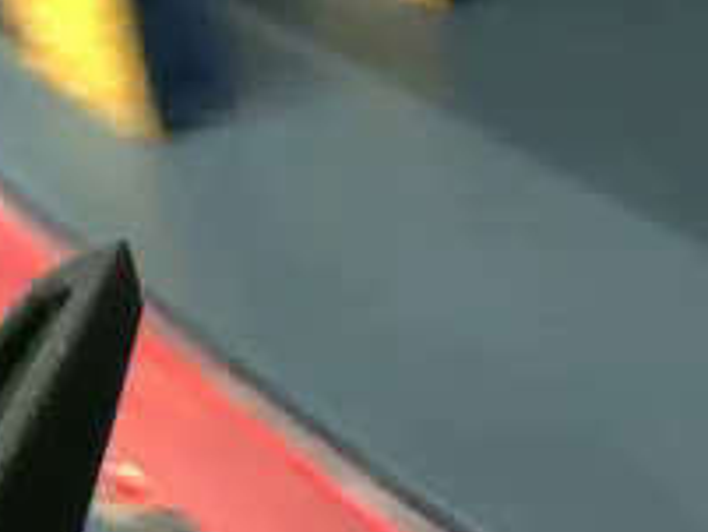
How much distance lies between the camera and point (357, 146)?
39.4 cm

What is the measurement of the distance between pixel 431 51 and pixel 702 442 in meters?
0.203

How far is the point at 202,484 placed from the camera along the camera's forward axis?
1.130 feet

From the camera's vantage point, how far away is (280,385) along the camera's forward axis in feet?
1.032

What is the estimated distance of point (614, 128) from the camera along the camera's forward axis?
38.8 cm

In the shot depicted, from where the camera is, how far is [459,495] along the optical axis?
0.281m

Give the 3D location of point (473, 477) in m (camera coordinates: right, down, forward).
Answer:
(0.031, 0.053, 0.284)

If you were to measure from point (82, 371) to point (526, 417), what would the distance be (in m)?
0.204

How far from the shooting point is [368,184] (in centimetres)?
37.7

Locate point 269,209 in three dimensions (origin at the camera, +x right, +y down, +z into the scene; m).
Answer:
(-0.024, -0.018, 0.372)

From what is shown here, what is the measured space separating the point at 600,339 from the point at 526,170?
0.081 metres

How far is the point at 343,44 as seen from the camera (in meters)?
0.442

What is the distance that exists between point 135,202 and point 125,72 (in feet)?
0.148

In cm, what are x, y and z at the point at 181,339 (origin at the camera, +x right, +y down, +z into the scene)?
(-4.8, 2.2, 34.2)

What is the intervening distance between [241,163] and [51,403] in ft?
0.969

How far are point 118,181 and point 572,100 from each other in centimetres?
15.7

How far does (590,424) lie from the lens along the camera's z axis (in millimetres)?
293

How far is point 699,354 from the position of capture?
1.008 ft
